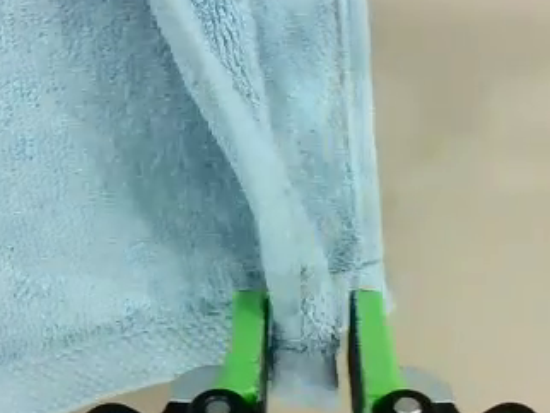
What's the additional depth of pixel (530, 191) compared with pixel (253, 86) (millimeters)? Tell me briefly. About 48 millimeters further away.
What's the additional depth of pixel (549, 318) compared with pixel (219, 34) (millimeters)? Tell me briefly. About 79 millimeters further away.
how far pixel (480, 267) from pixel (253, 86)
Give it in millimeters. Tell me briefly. Straight line: 101 millimeters.
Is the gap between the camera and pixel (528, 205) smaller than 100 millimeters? No.
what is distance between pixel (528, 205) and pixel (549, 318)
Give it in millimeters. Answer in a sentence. I'd say 51 millimeters.
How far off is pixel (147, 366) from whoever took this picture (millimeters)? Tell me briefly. Estimated at 159 millimeters.
